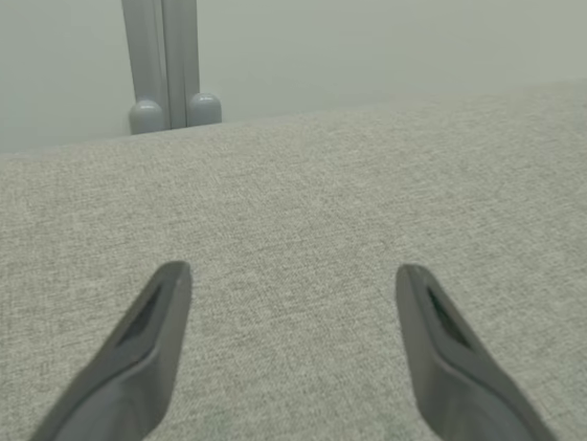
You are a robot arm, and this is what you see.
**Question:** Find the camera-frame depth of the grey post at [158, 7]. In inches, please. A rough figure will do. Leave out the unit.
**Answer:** 22

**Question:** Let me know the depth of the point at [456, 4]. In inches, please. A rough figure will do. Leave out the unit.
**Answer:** 27

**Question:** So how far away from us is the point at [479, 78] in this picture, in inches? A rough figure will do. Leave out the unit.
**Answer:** 31

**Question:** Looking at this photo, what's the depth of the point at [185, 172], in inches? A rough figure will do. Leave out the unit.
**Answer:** 9

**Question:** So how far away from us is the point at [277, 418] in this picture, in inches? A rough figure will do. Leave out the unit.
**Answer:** 5

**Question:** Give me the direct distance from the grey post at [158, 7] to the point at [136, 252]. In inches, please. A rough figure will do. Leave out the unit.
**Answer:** 17

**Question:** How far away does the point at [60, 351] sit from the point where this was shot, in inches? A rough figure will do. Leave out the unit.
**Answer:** 6

